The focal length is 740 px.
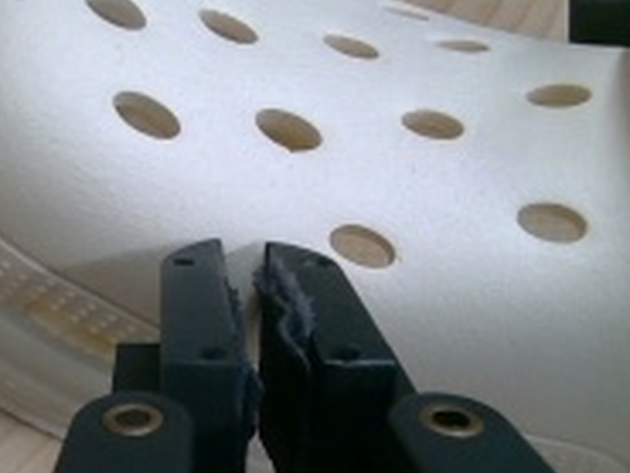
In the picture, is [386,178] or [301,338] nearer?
[301,338]

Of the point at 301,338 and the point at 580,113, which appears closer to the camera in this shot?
the point at 301,338

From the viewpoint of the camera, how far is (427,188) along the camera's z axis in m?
0.11

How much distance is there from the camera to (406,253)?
104 mm

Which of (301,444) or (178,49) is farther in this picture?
(178,49)

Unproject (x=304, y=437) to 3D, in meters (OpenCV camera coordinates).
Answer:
(-0.001, 0.021, 0.079)

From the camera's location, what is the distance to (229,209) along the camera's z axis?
10.0cm

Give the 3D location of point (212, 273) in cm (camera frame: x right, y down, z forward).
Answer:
(-1.2, 0.5, 8.9)

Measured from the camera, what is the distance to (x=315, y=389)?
0.08m

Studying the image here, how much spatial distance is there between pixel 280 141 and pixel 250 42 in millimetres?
21

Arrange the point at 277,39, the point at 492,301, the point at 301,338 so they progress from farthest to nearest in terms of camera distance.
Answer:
1. the point at 277,39
2. the point at 492,301
3. the point at 301,338

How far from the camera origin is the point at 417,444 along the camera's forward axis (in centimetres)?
6.9

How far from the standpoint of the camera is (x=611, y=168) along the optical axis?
112mm

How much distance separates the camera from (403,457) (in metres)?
0.07

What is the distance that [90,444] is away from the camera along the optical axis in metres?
0.06

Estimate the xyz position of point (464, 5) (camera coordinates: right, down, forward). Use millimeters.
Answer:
(52, -84, 291)

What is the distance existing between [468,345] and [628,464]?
30mm

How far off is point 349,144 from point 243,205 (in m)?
0.02

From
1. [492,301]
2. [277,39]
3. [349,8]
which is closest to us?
[492,301]

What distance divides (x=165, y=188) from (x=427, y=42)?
64 millimetres

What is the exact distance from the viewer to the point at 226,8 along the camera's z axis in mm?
126

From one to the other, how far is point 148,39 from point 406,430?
7.0cm
